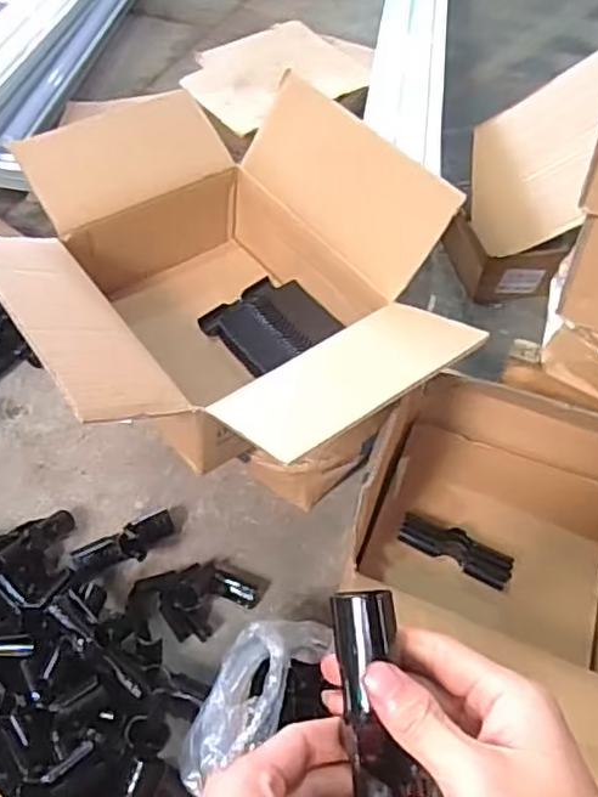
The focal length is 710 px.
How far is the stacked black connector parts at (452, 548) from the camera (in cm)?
82.9
